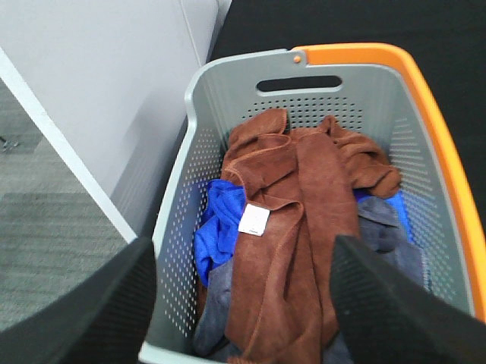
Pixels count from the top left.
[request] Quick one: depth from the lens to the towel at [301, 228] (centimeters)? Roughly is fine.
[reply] 40
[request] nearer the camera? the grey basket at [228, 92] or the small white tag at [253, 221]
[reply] small white tag
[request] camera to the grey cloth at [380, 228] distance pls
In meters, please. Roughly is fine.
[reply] 0.43
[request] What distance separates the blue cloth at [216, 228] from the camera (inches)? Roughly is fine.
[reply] 18
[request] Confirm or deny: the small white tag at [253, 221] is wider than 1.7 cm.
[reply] yes
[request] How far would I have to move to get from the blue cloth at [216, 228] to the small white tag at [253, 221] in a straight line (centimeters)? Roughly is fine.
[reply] 6
